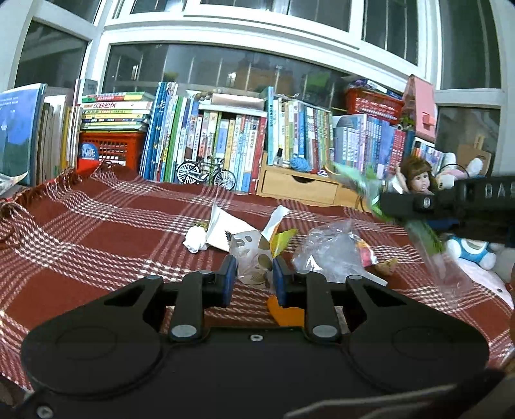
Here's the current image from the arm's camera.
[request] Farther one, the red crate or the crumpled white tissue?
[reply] the red crate
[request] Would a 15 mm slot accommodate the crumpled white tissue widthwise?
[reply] nope
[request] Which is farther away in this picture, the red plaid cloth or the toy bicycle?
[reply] the toy bicycle
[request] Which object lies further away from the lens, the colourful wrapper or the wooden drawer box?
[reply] the wooden drawer box
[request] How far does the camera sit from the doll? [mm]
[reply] 613 mm
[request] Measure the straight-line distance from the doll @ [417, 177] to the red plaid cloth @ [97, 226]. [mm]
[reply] 813 mm
